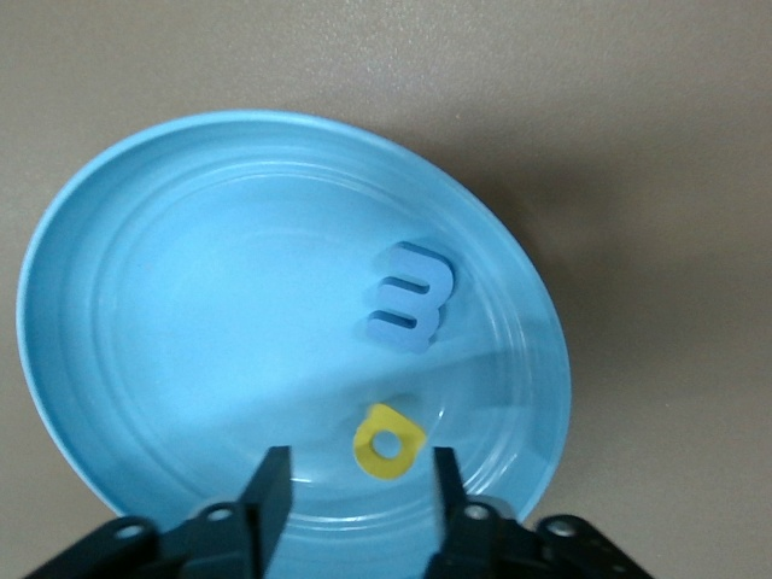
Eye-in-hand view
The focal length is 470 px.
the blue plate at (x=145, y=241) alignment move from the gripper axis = 0.077 metres to the left; 0.081 metres up
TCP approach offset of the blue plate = 0.008 metres
